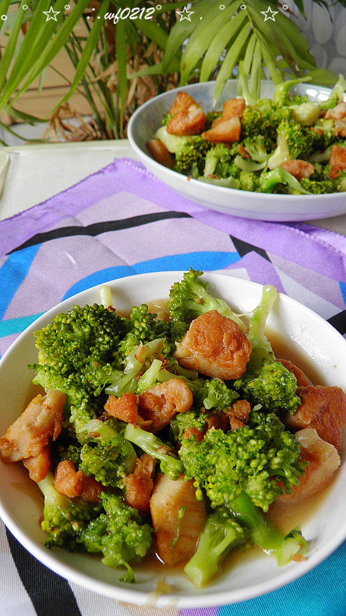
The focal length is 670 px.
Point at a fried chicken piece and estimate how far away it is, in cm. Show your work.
Pixel: (170, 517)
Opposite edges: (174, 480), (178, 562)
Size in the image = √((178 - 174)² + (562 - 480)²) = 82 px
Real size ≈ 3.7 cm
Depth = focal length · real size / size in the image = 670 · 3.7 / 82 = 30.2 cm
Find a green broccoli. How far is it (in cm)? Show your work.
Pixel: (248, 476)
Opposite edges: (220, 429), (292, 555)
Size in the image = √((292 - 220)² + (555 - 429)²) = 145 px
Real size ≈ 6.6 cm
Depth = focal length · real size / size in the image = 670 · 6.6 / 145 = 30.5 cm
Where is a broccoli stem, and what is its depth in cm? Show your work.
Pixel: (214, 547)
Opposite edges: (193, 584), (231, 516)
Size in the image = √((231 - 193)² + (584 - 516)²) = 78 px
Real size ≈ 3.5 cm
Depth = focal length · real size / size in the image = 670 · 3.5 / 78 = 30.1 cm
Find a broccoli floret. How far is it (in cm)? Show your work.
Pixel: (266, 366)
Opposite edges: (263, 287), (273, 412)
Size in the image = √((273 - 263)² + (412 - 287)²) = 125 px
Real size ≈ 6.4 cm
Depth = focal length · real size / size in the image = 670 · 6.4 / 125 = 34.3 cm
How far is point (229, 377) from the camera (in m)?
0.348
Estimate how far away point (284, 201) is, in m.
0.483
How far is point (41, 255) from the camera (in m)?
0.517
